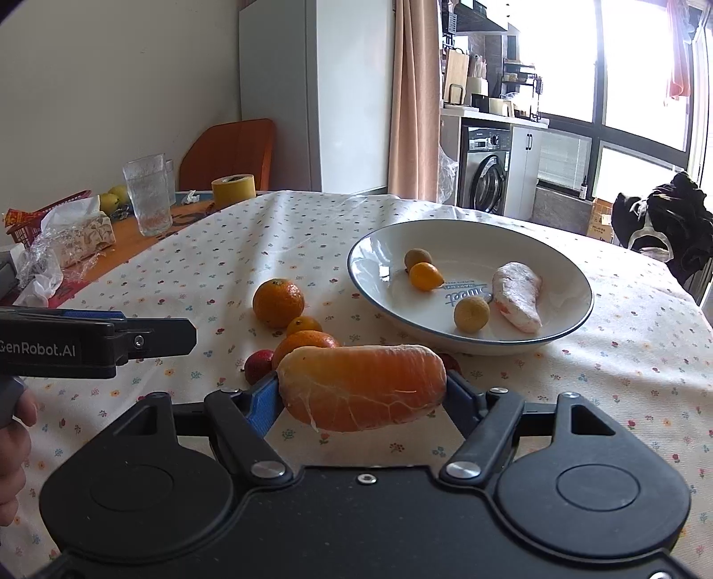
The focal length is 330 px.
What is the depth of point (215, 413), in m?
0.075
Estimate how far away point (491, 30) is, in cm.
167.5
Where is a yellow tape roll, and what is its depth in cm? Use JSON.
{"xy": [231, 189], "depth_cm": 52.1}
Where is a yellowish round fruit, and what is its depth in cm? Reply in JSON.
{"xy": [471, 314], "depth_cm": 22.7}
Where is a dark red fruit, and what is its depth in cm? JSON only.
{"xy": [258, 364], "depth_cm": 18.9}
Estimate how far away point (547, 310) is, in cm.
24.7
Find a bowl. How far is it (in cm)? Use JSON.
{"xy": [466, 252], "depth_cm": 32.9}
